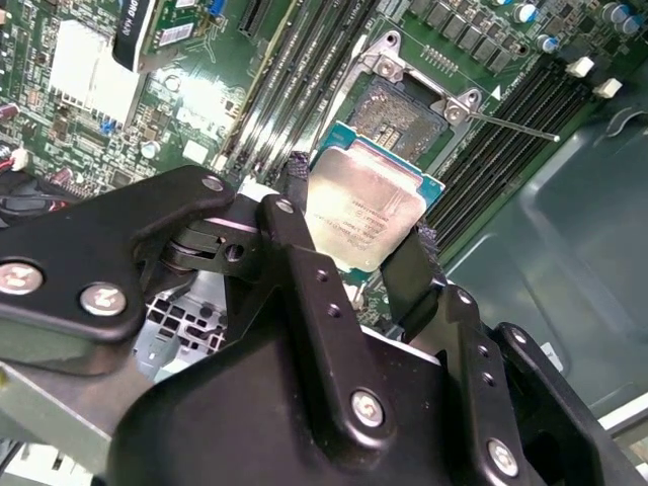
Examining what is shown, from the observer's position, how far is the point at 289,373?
0.226 feet

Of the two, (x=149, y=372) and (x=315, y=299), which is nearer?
(x=315, y=299)

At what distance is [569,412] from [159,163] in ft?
0.813

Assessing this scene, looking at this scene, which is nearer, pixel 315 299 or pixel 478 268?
pixel 315 299

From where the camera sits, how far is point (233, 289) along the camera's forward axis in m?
0.108

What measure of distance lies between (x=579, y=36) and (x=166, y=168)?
0.246m

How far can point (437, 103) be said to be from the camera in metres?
0.224

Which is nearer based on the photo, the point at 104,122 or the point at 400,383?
the point at 400,383

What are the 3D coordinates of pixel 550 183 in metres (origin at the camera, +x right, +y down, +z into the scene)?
(0.135, -0.034, 0.237)

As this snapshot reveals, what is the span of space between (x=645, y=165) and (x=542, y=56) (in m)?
0.075

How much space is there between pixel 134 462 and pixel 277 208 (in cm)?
7.0

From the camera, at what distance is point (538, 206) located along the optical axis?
0.236 meters

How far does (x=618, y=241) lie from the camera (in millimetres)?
178

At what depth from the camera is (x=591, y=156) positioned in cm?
21.7

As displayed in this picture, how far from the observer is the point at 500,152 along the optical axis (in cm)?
23.9

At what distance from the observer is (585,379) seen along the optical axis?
16.0 cm

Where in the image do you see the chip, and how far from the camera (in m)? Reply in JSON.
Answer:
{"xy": [371, 197], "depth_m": 0.140}

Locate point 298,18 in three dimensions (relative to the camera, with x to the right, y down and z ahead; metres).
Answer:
(-0.012, -0.114, 0.205)
